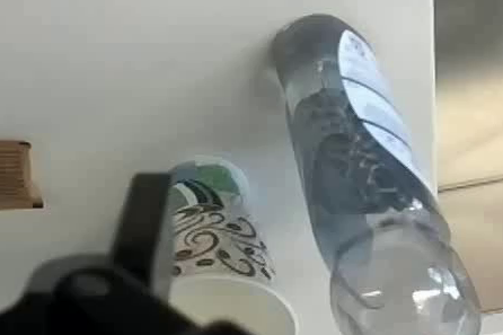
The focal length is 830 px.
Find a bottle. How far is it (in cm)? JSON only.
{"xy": [404, 297], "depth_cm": 29.9}
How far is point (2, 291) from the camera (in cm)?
53.5
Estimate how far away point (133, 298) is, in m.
0.115
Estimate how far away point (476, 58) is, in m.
0.686
